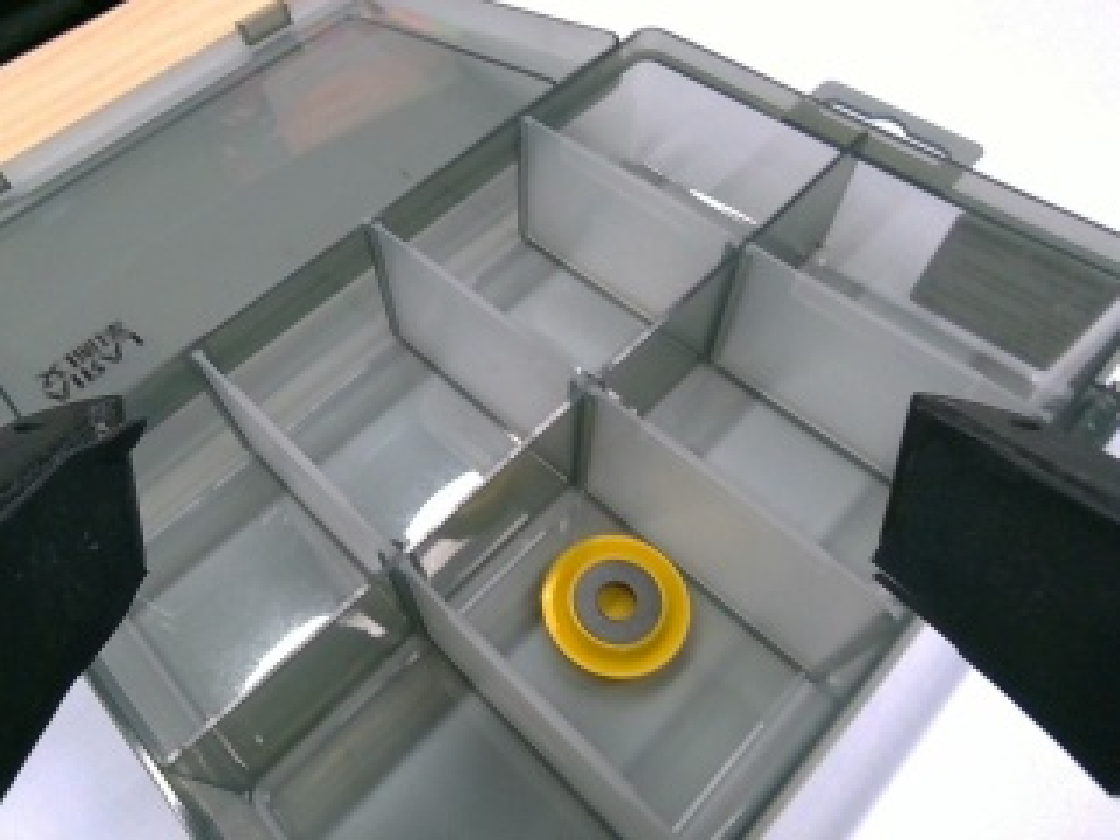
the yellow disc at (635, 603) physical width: 2.9 cm
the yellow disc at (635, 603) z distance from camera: 15.6 cm
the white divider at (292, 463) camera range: 14.7 cm
